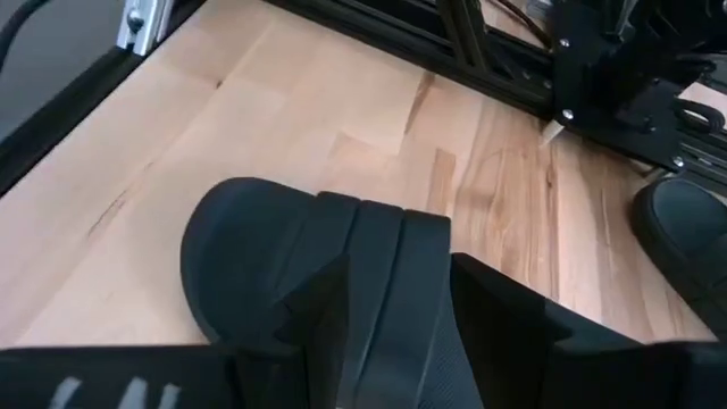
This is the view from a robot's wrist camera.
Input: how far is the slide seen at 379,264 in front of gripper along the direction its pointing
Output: 1.5 in.
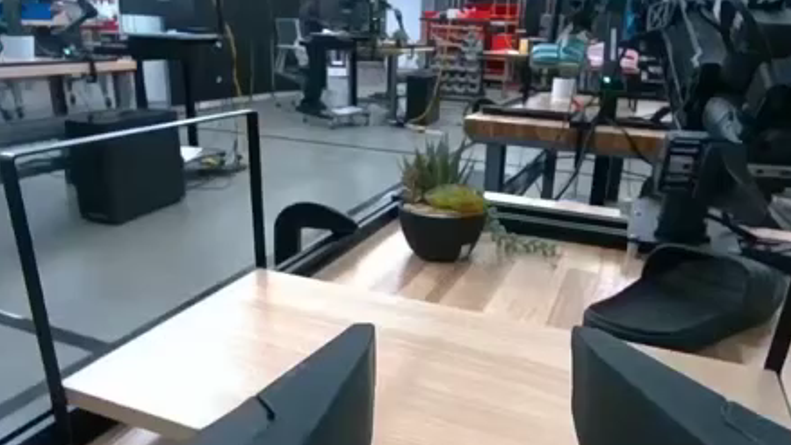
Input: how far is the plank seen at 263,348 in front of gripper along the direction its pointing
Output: 9.6 in.
